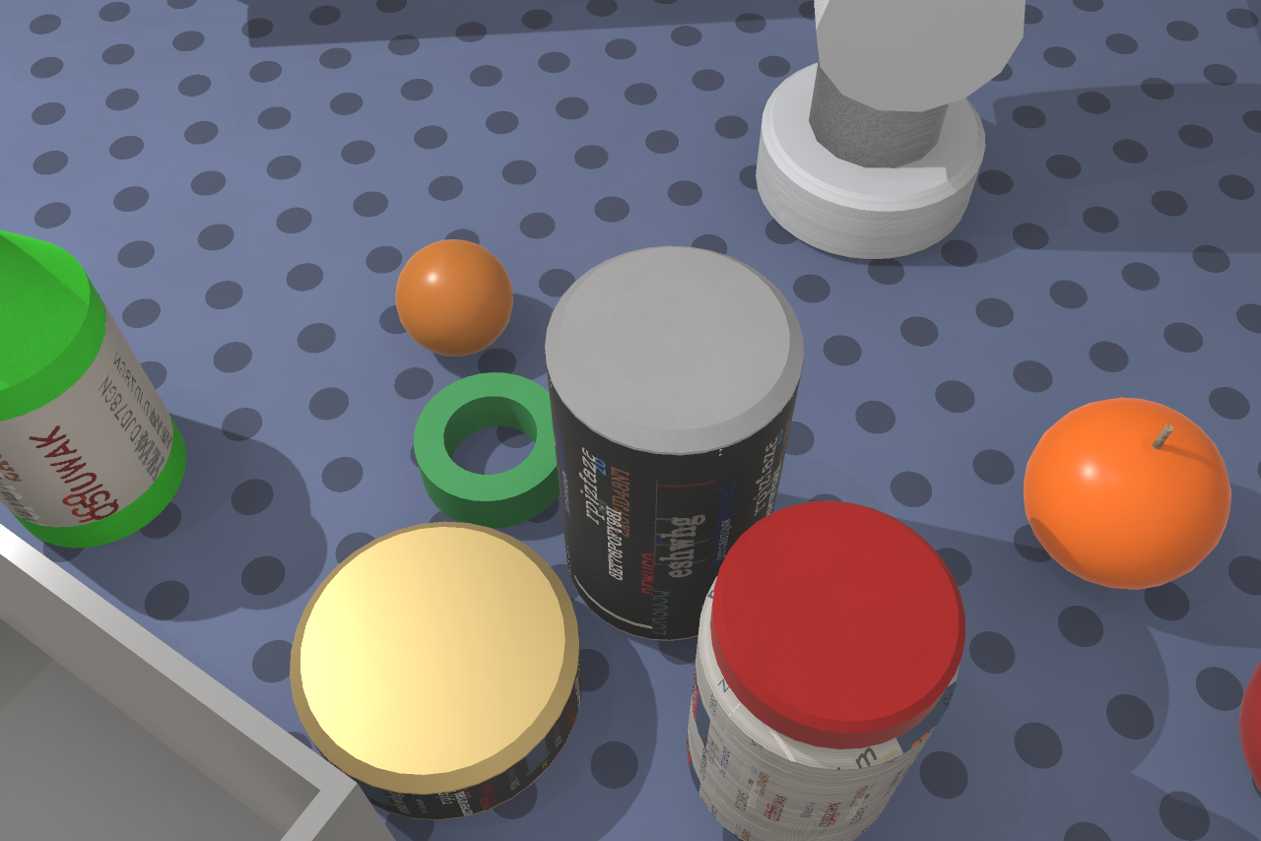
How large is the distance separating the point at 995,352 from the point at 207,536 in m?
0.29

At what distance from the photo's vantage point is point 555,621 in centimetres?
34.8

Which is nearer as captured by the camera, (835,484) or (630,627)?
(630,627)

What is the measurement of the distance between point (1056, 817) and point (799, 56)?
34.5 cm

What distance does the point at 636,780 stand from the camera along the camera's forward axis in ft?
1.17

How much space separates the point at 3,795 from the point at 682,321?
249mm

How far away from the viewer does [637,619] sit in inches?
14.47

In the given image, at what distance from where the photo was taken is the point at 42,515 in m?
0.38

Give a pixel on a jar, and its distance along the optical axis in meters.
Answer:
[820,671], 0.264 meters

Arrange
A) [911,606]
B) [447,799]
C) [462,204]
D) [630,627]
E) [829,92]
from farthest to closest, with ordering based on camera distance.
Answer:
[462,204] > [829,92] > [630,627] > [447,799] > [911,606]

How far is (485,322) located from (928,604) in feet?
0.67

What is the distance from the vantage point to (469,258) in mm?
418

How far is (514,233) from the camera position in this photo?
48.0 cm

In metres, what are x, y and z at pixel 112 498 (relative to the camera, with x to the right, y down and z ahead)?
(-0.169, 0.026, 0.386)

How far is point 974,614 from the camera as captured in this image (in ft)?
1.27

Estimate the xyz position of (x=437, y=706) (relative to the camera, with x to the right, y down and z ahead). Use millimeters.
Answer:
(-55, 81, 334)

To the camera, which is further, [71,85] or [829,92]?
[71,85]

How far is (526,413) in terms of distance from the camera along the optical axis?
16.24 inches

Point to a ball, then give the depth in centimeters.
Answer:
[454, 297], 41.3 centimeters
